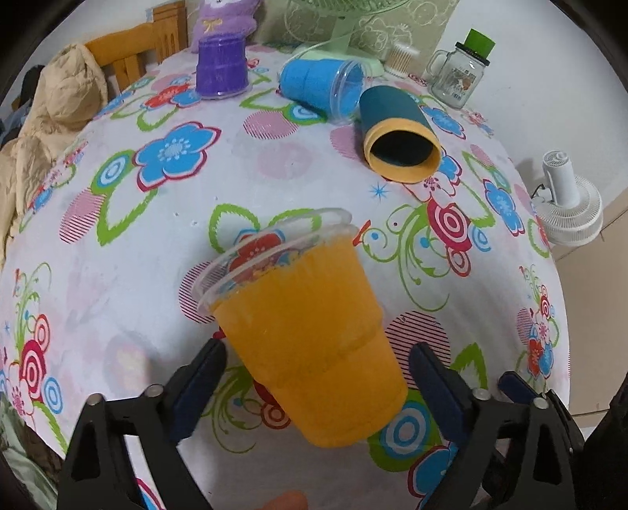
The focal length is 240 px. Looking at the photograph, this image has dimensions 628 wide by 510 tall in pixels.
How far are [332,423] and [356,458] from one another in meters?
0.061

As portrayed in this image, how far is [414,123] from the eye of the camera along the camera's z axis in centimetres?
14.7

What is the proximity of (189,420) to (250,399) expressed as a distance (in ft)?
0.158

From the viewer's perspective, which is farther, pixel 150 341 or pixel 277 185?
pixel 277 185

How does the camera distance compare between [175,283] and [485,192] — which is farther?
[485,192]

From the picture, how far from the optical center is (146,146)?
16.7cm

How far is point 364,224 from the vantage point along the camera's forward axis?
169mm

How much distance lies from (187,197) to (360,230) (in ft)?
0.421

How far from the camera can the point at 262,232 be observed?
0.495 ft

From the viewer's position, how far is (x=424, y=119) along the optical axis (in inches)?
6.34

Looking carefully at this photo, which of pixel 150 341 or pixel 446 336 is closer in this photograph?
pixel 150 341

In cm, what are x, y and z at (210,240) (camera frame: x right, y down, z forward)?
(-6.8, -2.2, 14.3)

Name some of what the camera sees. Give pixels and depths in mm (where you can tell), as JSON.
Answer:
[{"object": "orange plastic cup", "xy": [310, 337], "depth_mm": 74}, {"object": "blue cup", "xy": [318, 88], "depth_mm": 180}, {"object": "purple cup", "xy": [222, 67]}]

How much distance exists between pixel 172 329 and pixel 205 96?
255mm

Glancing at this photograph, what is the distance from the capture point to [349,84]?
20.1cm

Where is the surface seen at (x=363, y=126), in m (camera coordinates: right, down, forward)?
(0.042, -0.134, 0.187)

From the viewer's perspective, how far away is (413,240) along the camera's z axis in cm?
17.2

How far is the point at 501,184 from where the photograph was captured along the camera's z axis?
0.251 meters
